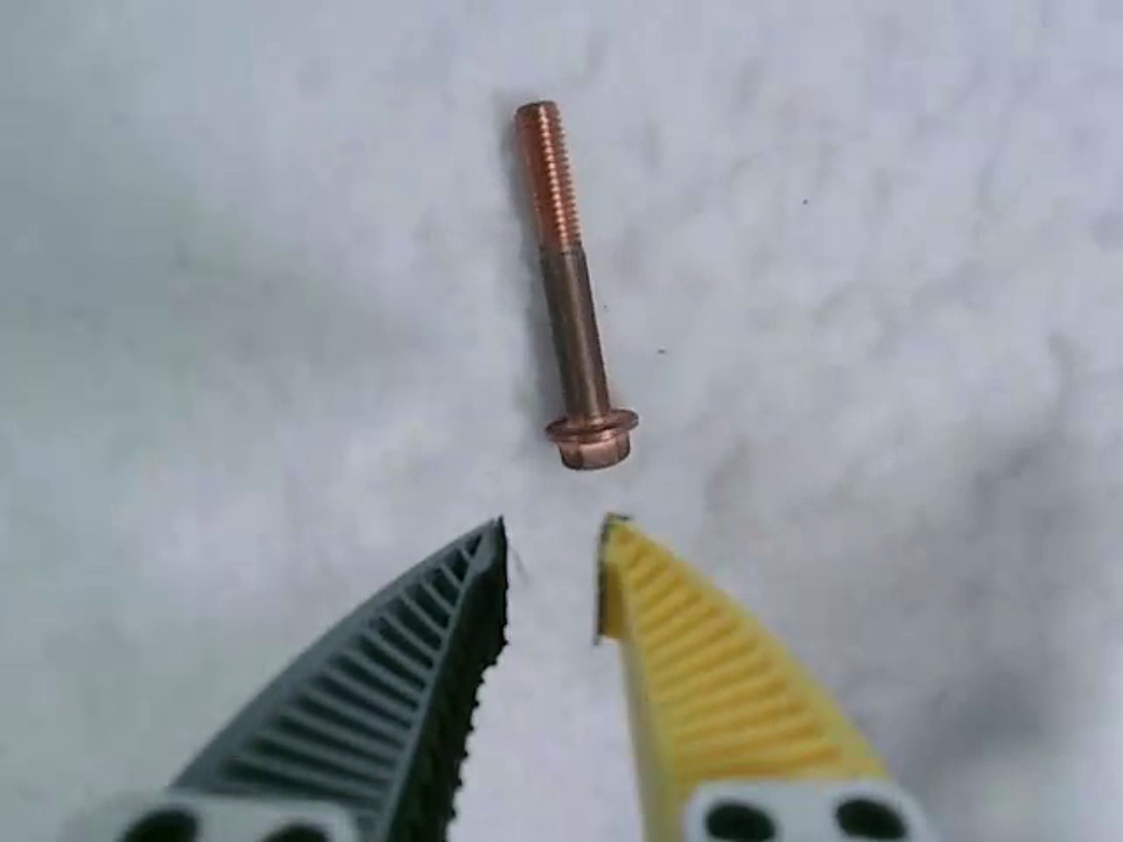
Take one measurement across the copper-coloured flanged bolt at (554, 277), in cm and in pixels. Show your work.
Actual span ≈ 7.3 cm
Opposite edges: (514, 123), (603, 466)
Span in the image = √((603 − 514)² + (466 − 123)²) = 354 px
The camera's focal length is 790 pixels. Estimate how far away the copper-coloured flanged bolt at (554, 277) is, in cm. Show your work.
Distance from the camera = focal length × actual span / span in the image = 790 × 7.3 / 354 = 16.3 cm
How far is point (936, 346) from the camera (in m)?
0.177
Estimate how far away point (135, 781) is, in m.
0.201
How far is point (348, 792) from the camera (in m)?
0.079
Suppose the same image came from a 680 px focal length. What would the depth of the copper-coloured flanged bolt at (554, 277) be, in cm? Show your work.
Distance from the camera = focal length × actual span / span in the image = 680 × 7.3 / 354 = 14.0 cm
